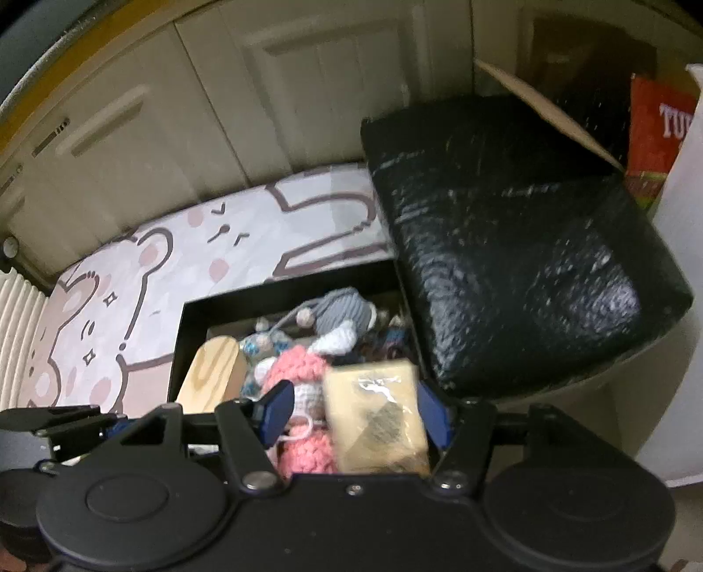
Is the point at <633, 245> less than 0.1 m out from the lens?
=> no
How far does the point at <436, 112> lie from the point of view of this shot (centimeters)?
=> approximately 33.5 cm
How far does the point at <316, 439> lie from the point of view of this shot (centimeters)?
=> approximately 19.2 cm
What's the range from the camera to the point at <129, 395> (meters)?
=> approximately 0.301 m
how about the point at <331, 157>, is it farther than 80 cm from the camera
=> no
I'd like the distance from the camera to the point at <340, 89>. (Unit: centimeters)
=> approximately 35.0 cm
